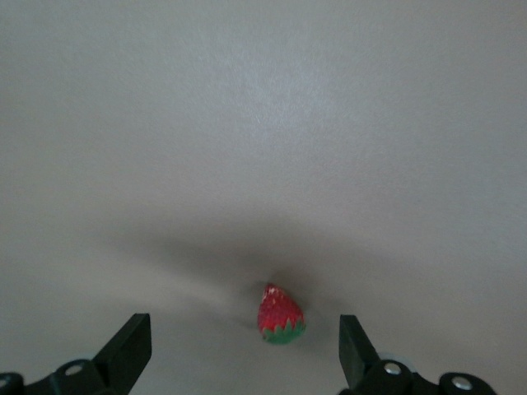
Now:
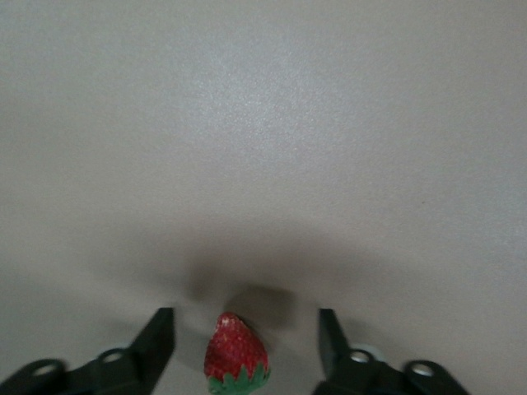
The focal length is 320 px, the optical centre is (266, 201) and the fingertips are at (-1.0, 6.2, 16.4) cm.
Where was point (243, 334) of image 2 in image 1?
[285, 299]
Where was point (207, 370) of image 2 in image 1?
[260, 323]
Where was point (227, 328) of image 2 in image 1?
[273, 295]
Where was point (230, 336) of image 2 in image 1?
[276, 300]
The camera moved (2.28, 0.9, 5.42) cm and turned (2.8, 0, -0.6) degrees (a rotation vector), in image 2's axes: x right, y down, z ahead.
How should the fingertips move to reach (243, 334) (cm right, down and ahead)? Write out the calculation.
Match in image 1: (285, 299)
Lens distortion: small
Without the rotation = (285, 299) rotated by (-2.8, 0, 0.6) degrees = (284, 317)
Parallax in x = 284 - 243 = 41 px
Pixels from centre = 284 - 266 = 18 px
Depth = (focal length * move right - pixels from centre * move ahead) / parallax = (320 * 2.28 - 18 * 5.42) / 41 = (729.6 - 97.56) / 41 = 632.04 / 41 = 15.4 cm
Right of the camera = (x - centre x) * depth / focal length = (243 - 266) * 15.4 / 320 = -1.1 cm
Down from the camera = (y - centre y) * depth / focal length = (334 - 201) * 15.4 / 320 = 6.4 cm
Offset = (right, down, depth) - fingertips = (-1.1, 6.4, 15.4) - (-1.0, 6.2, 16.4) = (-0.1, 0.2, -1.0) cm
Is that point where the fingertips would close? yes
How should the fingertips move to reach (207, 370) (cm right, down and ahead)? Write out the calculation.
Match in image 1: (260, 323)
Lens distortion: small
Without the rotation = (260, 323) rotated by (-2.8, 0, 0.6) degrees = (258, 341)
Parallax in x = 258 - 207 = 51 px
Pixels from centre = 258 - 266 = -8 px
Depth = (focal length * move right - pixels from centre * move ahead) / parallax = (320 * 2.28 - (-8) * 5.42) / 51 = (729.6 - (-43.36)) / 51 = 772.96 / 51 = 15.2 cm
Right of the camera = (x - centre x) * depth / focal length = (207 - 266) * 15.2 / 320 = -2.8 cm
Down from the camera = (y - centre y) * depth / focal length = (370 - 201) * 15.2 / 320 = 8.0 cm
Offset = (right, down, depth) - fingertips = (-2.8, 8.0, 15.2) - (-1.0, 6.2, 16.4) = (-1.8, 1.8, -1.2) cm
Is that point where the fingertips would close? maybe
